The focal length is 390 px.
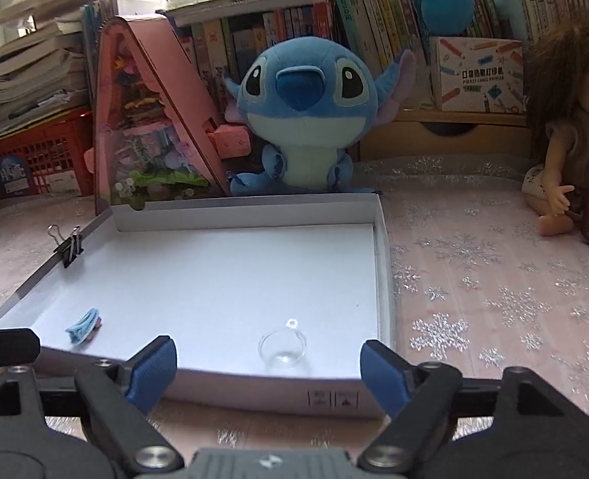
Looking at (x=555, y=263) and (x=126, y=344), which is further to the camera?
(x=555, y=263)

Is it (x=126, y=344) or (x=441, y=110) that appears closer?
(x=126, y=344)

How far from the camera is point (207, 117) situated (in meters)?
0.451

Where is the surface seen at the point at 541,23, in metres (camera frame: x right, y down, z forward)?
(0.325, -0.281, 0.382)

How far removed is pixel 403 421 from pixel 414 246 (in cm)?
29.9

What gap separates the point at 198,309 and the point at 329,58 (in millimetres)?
265

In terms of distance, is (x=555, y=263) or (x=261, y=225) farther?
(x=261, y=225)

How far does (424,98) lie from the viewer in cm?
46.8

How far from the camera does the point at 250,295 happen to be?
311 mm

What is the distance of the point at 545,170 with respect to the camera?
0.372m

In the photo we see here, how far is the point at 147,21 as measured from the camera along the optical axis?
0.375 metres

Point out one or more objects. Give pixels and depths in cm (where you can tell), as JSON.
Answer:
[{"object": "clear plastic cup", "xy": [283, 348]}, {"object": "shallow white box lid", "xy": [384, 282], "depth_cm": 27.3}, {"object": "doll", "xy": [579, 139], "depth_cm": 34.4}, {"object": "small blue clip", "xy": [84, 326], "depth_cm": 26.9}, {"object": "blue plush", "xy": [304, 107], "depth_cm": 36.8}, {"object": "black binder clip", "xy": [68, 247], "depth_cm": 34.7}]

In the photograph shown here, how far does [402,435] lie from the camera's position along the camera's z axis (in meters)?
0.063

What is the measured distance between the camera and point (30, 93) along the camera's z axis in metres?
0.470

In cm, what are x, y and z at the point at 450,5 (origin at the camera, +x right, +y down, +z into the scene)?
(19.7, -29.1, 40.2)

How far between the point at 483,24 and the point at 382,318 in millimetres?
431

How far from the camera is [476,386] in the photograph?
8.1cm

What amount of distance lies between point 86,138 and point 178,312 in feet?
1.239
